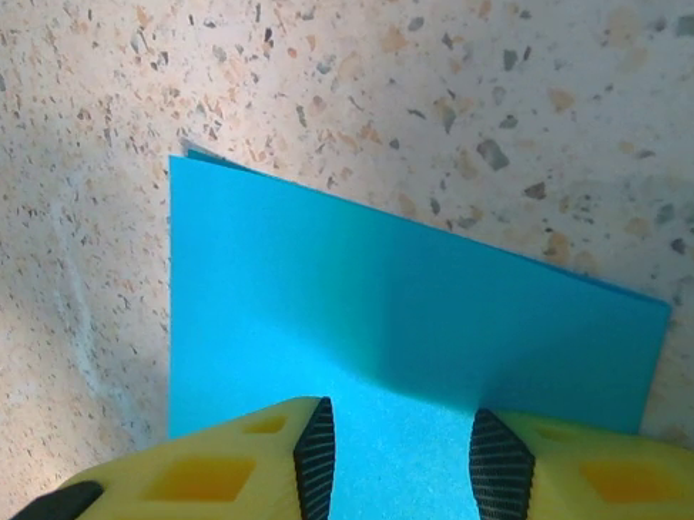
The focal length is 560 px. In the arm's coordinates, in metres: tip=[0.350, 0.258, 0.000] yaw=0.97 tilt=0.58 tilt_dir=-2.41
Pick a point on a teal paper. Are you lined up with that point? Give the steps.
Teal paper: pixel (308, 292)
Spot straight below the gripper: (426, 411)
Offset right in the image ~ -0.027 m
Offset up in the image ~ 0.016 m
Image right, in the arm's axes = (cos(yaw), sin(yaw)) = (cos(0.97), sin(0.97)) = (0.565, 0.825)
Image up, in the arm's axes = (-sin(yaw), cos(yaw)) = (-0.825, 0.565)
Move = offset right * image right + offset up * image up = -0.027 * (0.565, 0.825) + 0.016 * (-0.825, 0.565) = (-0.028, -0.013) m
Target = tip + move = (0.350, 0.258) + (-0.028, -0.013) = (0.322, 0.245) m
Distance to move = sqrt((-0.028)**2 + (-0.013)**2) = 0.031 m
Lined up (within 0.02 m)? 0.031 >= 0.02, so no
